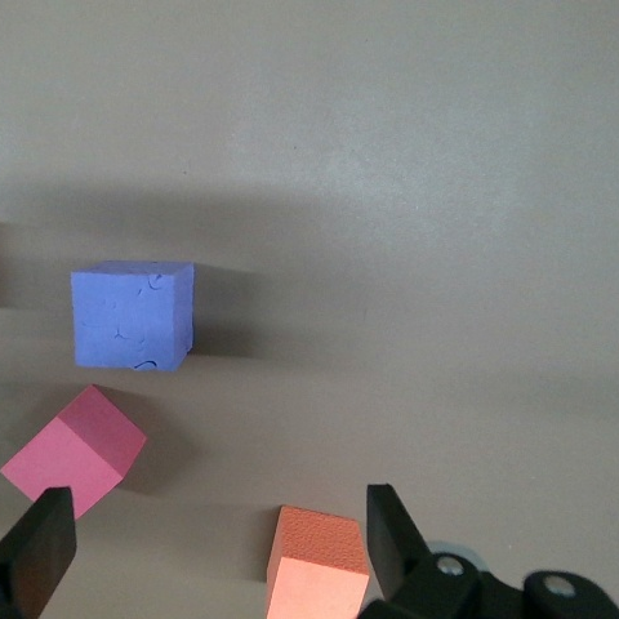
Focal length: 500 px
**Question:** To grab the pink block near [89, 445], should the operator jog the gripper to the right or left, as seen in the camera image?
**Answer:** Left.

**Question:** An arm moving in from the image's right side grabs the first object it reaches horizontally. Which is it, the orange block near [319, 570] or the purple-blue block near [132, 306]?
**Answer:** The orange block.

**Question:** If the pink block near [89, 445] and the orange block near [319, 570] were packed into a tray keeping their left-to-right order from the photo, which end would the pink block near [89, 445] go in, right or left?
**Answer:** Left.

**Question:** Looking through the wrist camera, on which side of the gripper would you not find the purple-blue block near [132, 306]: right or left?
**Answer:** Right.

